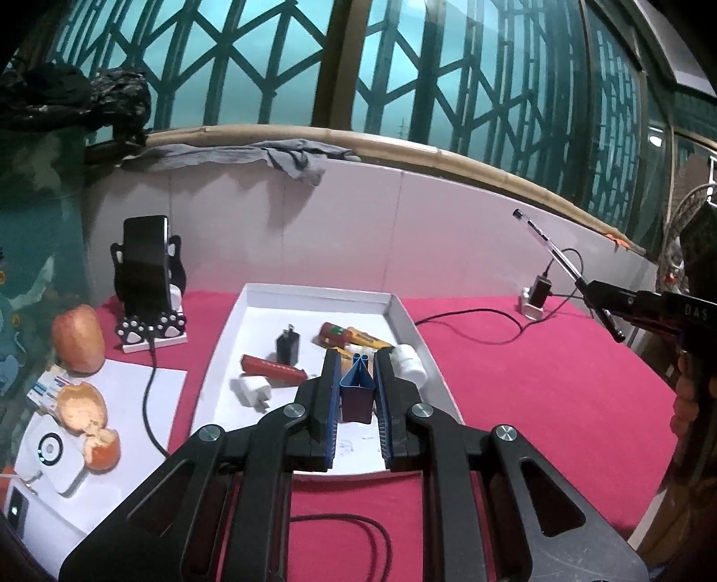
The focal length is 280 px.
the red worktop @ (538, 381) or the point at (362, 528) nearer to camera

The point at (362, 528).

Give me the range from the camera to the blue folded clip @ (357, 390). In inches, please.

4.0in.

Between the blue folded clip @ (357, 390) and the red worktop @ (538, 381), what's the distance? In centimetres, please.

41.6cm.

